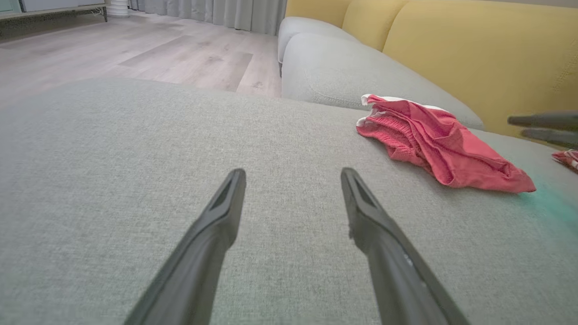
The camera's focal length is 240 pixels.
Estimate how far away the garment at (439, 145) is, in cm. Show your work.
True size ≈ 20.5 cm
Opposite edges: (371, 111), (532, 191)
Apparent size = sqrt((532 - 371)^2 + (191 - 111)^2) = 180 px
Distance from the camera = focal length * true size / apparent size = 240 * 20.5 / 180 = 27.3 cm
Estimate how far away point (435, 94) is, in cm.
74.5
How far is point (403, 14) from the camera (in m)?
1.38
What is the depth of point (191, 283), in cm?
6.0
